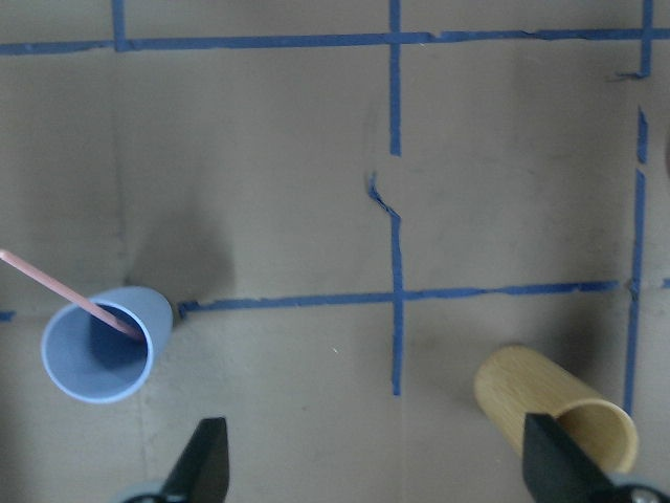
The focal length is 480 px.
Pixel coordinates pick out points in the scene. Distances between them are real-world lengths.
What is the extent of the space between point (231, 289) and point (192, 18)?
244 millimetres

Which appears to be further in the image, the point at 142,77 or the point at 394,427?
the point at 394,427

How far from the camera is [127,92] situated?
16.84 inches

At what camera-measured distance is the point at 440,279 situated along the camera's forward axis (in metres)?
0.47

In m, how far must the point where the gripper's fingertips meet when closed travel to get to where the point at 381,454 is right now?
0.36

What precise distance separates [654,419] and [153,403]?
510 millimetres

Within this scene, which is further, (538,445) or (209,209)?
(209,209)

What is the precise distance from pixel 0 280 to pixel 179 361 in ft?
0.58

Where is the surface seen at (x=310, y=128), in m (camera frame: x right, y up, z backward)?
(-0.028, 0.109, -0.441)

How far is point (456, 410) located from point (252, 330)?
219 mm

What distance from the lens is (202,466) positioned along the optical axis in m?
0.12

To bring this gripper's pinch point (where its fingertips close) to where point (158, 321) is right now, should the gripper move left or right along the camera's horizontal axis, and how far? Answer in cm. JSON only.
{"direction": "left", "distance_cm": 15.9}

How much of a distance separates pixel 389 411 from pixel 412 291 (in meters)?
0.12

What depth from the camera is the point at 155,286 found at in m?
0.45

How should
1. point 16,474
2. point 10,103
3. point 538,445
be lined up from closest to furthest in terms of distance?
point 538,445 → point 10,103 → point 16,474

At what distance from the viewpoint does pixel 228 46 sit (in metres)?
0.43

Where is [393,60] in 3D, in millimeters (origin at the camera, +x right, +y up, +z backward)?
(47, 170, -437)

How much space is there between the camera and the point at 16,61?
0.42 metres

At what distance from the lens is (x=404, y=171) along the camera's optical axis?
0.45 m

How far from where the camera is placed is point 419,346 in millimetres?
474

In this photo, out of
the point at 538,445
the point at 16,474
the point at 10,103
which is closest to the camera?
the point at 538,445

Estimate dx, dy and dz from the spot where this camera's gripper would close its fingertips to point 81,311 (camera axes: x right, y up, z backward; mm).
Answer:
(-211, 11, -213)

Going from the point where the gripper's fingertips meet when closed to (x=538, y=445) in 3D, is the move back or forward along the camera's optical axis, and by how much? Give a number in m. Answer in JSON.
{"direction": "back", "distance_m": 0.025}

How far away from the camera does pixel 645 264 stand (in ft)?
1.56

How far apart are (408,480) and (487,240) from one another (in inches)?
10.07

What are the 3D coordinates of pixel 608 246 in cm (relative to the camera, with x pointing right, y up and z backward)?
(26.1, 0.2, -47.2)
